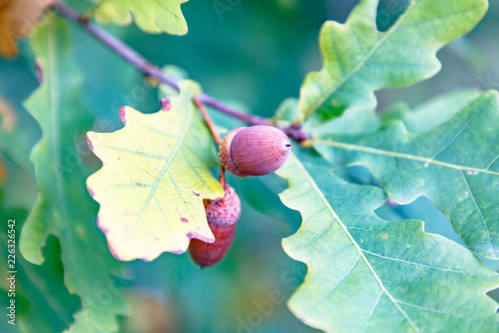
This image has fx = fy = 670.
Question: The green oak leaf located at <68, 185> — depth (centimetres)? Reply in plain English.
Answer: About 26.1 cm.

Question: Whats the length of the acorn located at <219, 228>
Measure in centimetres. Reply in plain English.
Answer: Looks like 2.7 cm.

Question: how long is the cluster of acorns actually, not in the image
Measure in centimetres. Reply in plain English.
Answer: I'd guess 4.8 cm.

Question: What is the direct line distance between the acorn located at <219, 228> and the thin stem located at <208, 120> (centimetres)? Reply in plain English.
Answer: About 4.0 cm, straight-line.

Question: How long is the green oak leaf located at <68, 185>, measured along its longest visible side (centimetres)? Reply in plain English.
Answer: 12.2 cm end to end.

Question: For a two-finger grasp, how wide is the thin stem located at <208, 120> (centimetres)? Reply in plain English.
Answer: I'd say 0.2 cm.

